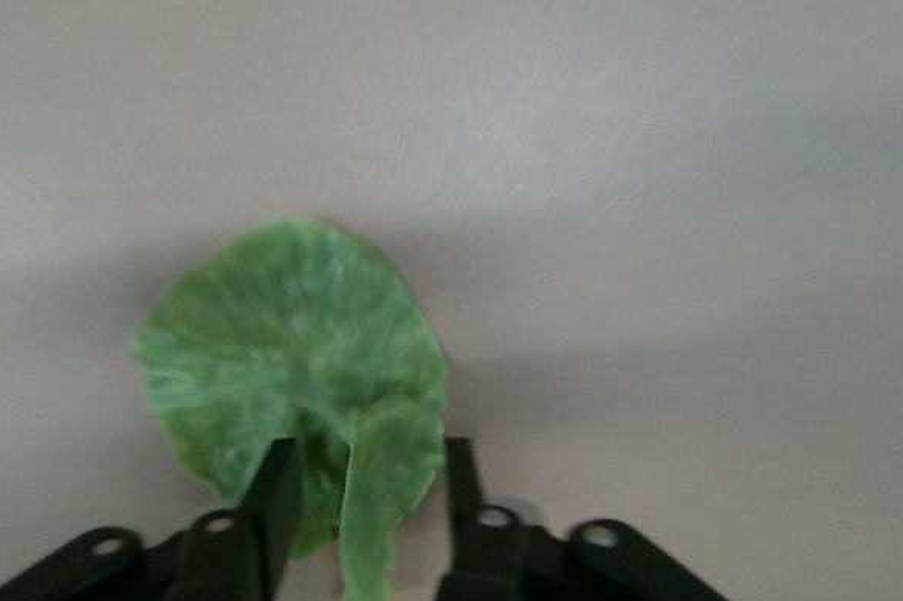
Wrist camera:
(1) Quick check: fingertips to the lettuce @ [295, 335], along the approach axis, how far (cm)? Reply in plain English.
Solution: Roughly 1.5 cm.
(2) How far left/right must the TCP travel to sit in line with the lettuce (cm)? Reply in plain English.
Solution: 2.3 cm left, roughly.
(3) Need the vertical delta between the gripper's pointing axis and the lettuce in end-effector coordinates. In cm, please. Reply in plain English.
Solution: The lettuce is 3.3 cm up.
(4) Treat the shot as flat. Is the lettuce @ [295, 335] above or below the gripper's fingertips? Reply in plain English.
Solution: The lettuce @ [295, 335] appears above the gripper's fingertips in the shot.
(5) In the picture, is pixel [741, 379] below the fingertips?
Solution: No.
